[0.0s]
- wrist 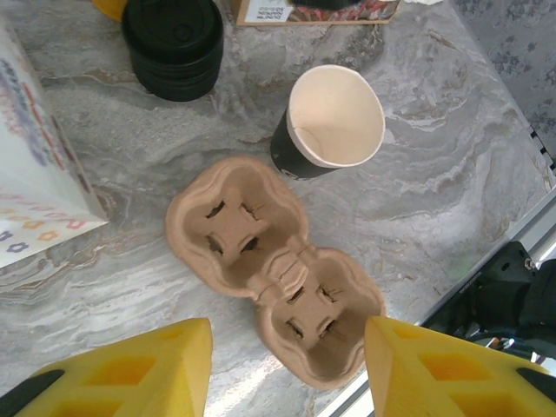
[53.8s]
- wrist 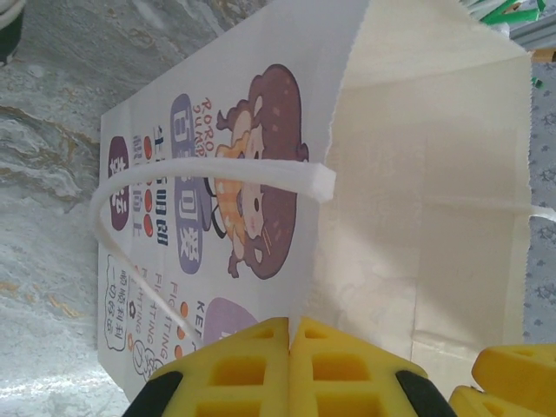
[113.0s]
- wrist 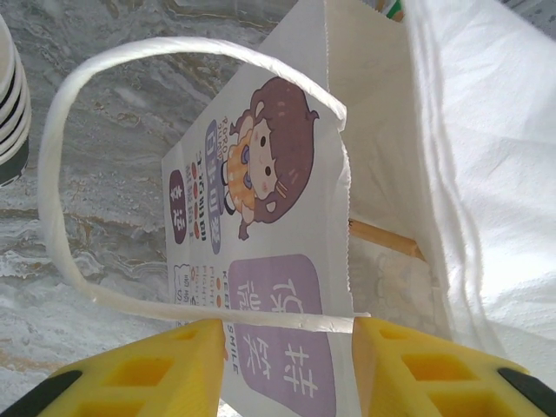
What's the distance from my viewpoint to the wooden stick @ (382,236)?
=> 234 mm
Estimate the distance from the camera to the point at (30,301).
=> 289 mm
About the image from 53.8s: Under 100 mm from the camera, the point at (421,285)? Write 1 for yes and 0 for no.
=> 0
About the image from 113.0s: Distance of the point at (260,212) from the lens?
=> 176 mm
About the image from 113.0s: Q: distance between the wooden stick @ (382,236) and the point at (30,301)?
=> 296 mm
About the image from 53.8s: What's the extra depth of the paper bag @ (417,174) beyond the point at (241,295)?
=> 80 mm
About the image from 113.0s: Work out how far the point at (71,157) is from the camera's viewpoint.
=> 323 mm
